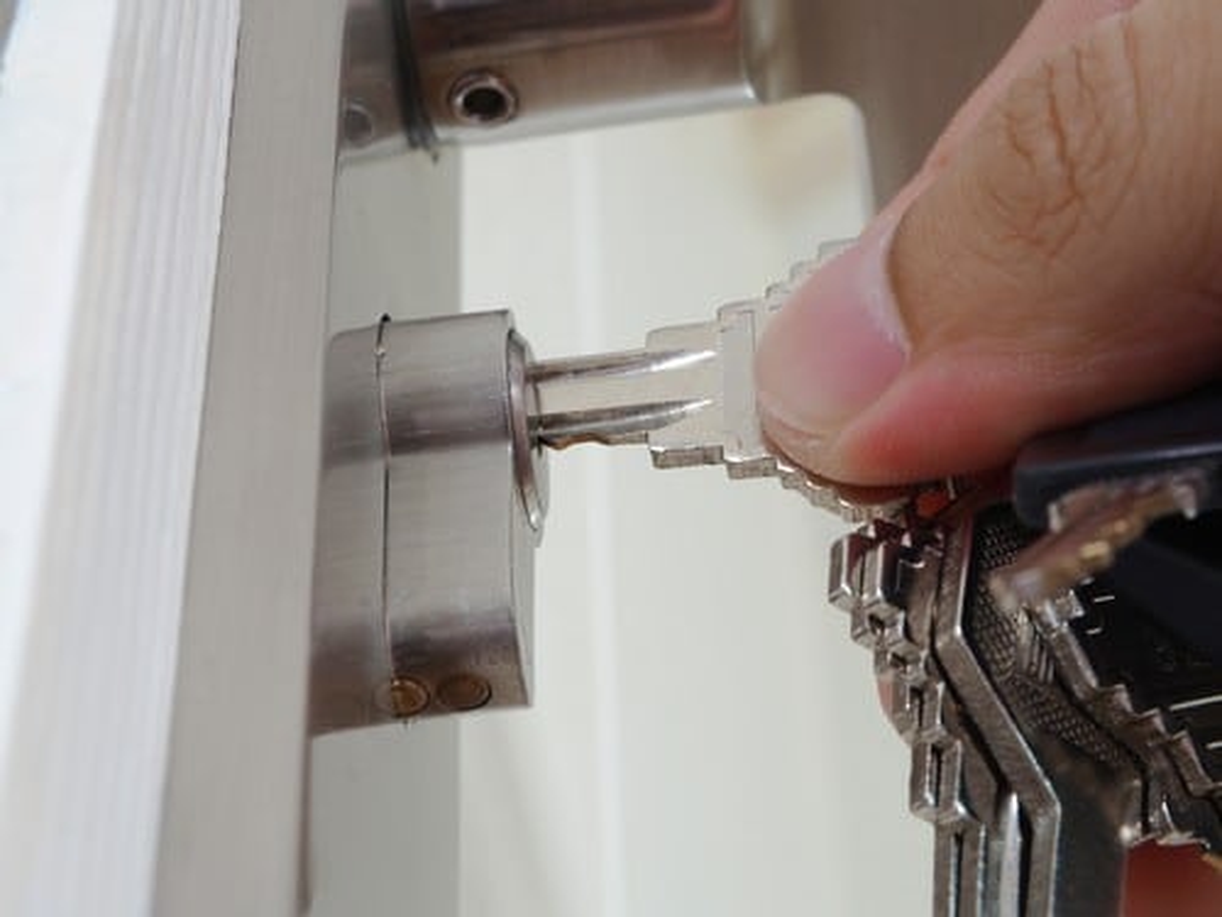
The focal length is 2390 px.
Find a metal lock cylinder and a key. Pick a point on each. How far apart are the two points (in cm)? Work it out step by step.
Metal lock cylinder: pixel (424, 524), depth ≈ 19.5 cm
Key: pixel (687, 404), depth ≈ 20.2 cm
Gap across the image ≈ 2.4 cm
Depth gap = 20.2 - 19.5 = 0.7 cm
Straight-line distance = sqrt(gap across the image^2 + depth gap^2) = sqrt(2.4^2 + 0.7^2) = 2.5 cm
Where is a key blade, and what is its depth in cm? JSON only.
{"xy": [1096, 534], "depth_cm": 16.4}
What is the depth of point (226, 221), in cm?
18.4
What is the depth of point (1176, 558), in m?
0.18
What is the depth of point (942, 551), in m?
0.20
